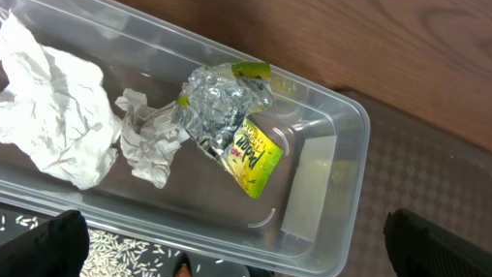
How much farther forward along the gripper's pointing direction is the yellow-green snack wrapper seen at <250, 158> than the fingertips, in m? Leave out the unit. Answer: 0.177
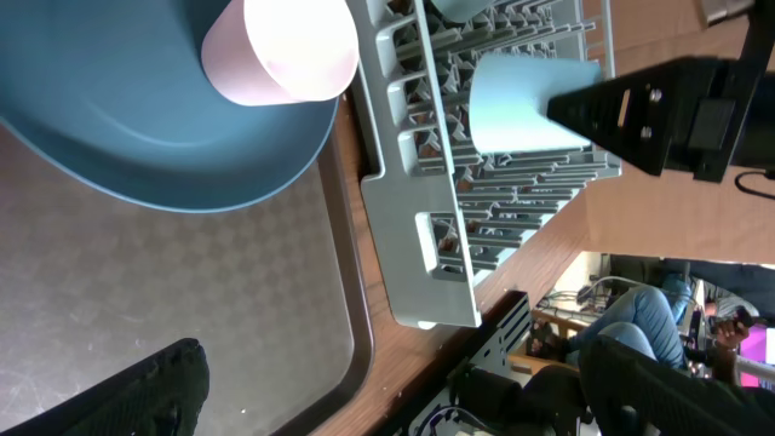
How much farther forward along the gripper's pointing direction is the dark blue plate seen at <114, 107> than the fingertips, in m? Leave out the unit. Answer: 0.161
